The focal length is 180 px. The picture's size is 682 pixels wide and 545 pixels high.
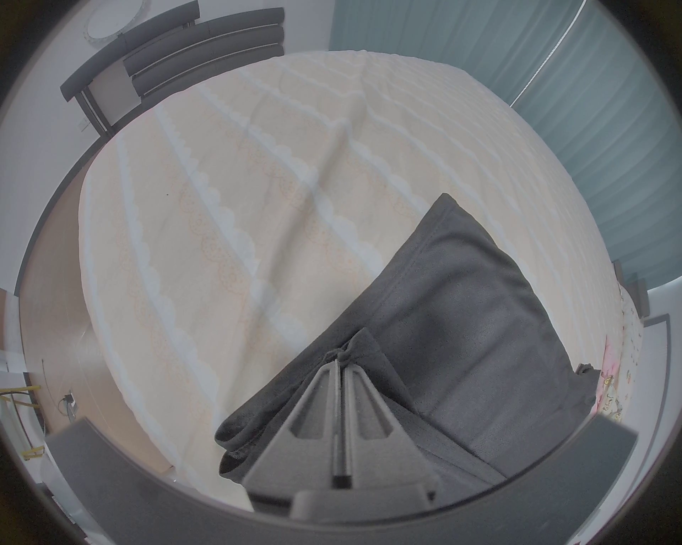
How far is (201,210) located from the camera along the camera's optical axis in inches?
5.00

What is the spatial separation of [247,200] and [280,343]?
0.373ft

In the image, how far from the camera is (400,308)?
0.377ft

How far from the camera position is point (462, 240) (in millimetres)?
133

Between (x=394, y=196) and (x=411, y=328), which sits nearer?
(x=411, y=328)

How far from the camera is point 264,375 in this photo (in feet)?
0.335

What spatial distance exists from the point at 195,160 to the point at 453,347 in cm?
28.2

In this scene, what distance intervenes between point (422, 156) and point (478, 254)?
133 mm

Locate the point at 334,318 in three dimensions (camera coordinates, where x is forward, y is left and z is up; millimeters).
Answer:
(122, 4, -31)

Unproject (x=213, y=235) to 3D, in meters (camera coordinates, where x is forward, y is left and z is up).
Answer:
(0.123, 0.098, 0.028)

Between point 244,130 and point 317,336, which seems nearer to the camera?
point 317,336

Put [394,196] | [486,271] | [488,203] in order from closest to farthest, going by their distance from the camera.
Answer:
[486,271]
[394,196]
[488,203]

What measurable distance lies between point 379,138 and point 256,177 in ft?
0.465

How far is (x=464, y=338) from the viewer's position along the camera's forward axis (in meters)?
0.112

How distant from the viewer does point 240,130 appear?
0.523 ft

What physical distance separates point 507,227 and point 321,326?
24.8 cm

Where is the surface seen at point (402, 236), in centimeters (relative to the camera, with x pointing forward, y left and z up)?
(14.8, -5.2, 2.9)

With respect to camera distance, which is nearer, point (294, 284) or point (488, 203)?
point (294, 284)

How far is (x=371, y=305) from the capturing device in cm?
11.6

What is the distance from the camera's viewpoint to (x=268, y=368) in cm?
10.4

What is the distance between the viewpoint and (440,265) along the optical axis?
0.415 ft

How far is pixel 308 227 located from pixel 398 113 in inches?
9.27

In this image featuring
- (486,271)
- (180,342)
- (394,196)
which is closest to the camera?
(180,342)
